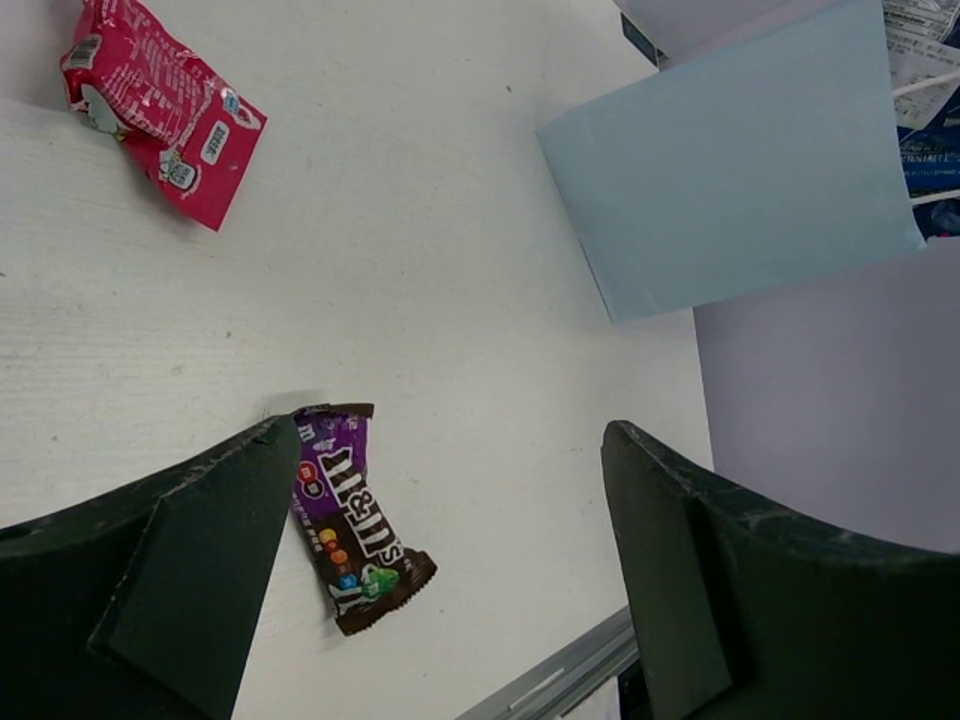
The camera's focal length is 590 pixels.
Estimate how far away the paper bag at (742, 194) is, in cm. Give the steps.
True size ≈ 20.3 cm
Endpoints: (703, 52), (768, 287)
Size in pixels = √((768 - 703)² + (287 - 52)²) = 244 px
Distance = focal length × true size / size in pixels = 590 × 20.3 / 244 = 49.1 cm
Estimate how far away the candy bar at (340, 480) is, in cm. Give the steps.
True size ≈ 12.0 cm
Endpoints: (311, 406), (392, 610)
Size in pixels = √((392 - 311)² + (610 - 406)²) = 219 px
Distance = focal length × true size / size in pixels = 590 × 12.0 / 219 = 32.3 cm
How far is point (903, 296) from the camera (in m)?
0.70
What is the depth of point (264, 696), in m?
0.28
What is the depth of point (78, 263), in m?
0.25
